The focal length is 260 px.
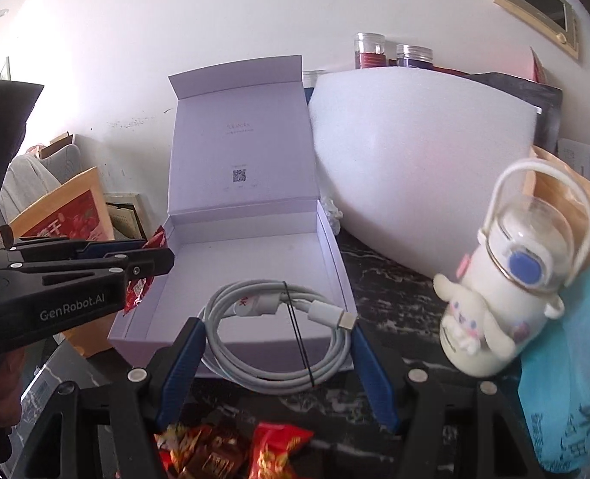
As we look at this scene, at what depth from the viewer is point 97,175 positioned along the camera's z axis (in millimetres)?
210

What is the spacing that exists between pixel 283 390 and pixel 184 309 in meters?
0.22

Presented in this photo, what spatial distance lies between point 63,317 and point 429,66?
46.6 cm

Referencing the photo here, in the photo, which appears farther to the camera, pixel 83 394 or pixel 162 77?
pixel 162 77

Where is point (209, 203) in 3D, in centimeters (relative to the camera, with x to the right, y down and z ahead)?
(-12.0, -5.2, 35.9)

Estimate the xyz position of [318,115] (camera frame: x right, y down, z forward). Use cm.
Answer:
(3.8, -19.1, 37.2)

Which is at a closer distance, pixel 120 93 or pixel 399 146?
pixel 399 146

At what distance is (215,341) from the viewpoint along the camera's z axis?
0.11 m

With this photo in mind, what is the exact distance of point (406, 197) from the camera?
294mm

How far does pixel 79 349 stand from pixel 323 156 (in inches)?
16.16

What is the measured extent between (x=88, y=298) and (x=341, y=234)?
0.35 meters

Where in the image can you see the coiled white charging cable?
(277, 333)

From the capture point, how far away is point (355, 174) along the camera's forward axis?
0.34m

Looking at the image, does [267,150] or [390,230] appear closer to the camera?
[390,230]

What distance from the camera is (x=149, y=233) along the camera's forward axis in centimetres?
92.3

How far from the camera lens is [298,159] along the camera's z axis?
14.58 inches

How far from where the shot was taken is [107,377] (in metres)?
0.20

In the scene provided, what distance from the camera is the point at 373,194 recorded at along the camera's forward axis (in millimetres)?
327
